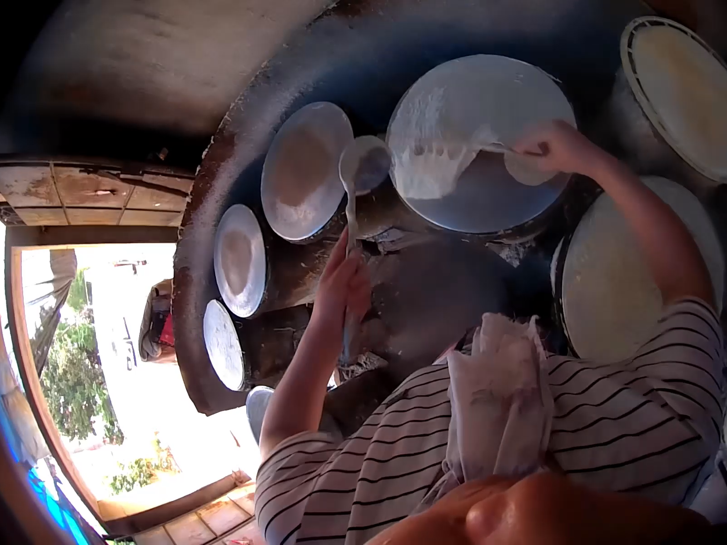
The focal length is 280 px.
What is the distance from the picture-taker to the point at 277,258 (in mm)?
814

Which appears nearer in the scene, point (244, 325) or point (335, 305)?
point (335, 305)

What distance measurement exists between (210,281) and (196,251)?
240 mm

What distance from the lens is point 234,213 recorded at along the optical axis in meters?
0.85

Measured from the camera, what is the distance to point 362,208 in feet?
2.27

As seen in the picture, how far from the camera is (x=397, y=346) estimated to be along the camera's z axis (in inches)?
63.33

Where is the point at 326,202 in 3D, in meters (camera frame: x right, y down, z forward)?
(-0.089, -0.161, 0.634)

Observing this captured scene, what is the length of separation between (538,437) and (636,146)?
2.155 ft

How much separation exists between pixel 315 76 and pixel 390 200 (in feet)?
1.55

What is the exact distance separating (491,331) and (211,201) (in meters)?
1.07

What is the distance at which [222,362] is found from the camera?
3.340 ft

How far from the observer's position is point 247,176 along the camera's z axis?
970mm

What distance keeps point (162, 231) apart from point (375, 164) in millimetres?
2516

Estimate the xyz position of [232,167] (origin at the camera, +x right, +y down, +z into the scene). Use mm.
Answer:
(-492, -378, 899)

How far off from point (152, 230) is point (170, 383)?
1.47 meters

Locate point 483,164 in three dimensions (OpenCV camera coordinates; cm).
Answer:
(20.3, -18.7, 42.3)

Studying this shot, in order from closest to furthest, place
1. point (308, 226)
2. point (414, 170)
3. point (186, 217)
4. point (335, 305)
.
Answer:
point (335, 305) → point (414, 170) → point (308, 226) → point (186, 217)

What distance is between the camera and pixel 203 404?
1.17 meters

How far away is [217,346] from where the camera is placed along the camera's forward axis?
1.03 m

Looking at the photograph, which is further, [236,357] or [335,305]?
[236,357]

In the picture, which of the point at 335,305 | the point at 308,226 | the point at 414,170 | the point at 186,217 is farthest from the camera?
the point at 186,217

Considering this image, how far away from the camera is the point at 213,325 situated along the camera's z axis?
1045mm
